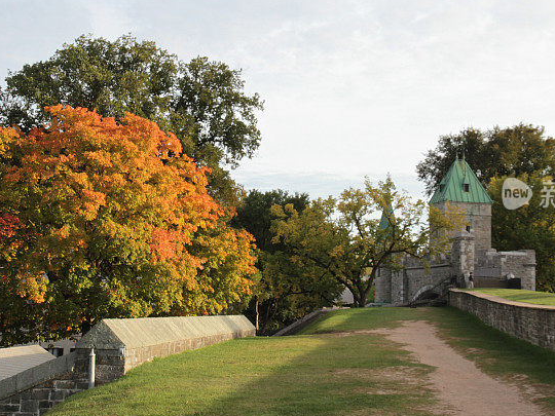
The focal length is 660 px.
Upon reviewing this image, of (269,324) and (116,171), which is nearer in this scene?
(116,171)

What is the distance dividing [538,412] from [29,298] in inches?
614

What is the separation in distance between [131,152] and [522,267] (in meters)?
31.1

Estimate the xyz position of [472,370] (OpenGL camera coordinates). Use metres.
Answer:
(3.92, -3.27, -13.14)

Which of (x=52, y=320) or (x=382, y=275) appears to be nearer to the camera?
(x=52, y=320)

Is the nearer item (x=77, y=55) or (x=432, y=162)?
(x=77, y=55)

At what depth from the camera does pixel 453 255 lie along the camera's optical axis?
45.2 m

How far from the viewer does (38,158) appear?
19328mm

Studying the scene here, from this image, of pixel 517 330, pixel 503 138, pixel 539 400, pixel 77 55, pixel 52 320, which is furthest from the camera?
pixel 503 138

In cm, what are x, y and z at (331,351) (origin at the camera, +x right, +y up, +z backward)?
(132, -350, -1609)

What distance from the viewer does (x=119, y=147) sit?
2005cm

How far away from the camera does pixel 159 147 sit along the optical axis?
76.9ft

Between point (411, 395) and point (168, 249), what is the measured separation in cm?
1055

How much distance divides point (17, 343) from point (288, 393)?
14.9 metres

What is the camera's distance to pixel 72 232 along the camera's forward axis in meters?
18.3

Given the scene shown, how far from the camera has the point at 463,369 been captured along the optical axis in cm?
1329

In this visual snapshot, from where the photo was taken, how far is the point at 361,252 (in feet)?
125

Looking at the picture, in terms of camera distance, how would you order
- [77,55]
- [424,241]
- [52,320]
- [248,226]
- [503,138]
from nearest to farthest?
[52,320] → [77,55] → [424,241] → [248,226] → [503,138]

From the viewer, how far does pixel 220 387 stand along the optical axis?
10.7 m

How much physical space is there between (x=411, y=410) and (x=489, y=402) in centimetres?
150

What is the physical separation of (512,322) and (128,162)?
39.4 feet

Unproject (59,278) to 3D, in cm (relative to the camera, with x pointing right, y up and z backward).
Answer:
(-645, -210, -2006)

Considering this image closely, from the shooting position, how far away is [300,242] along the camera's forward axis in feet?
126
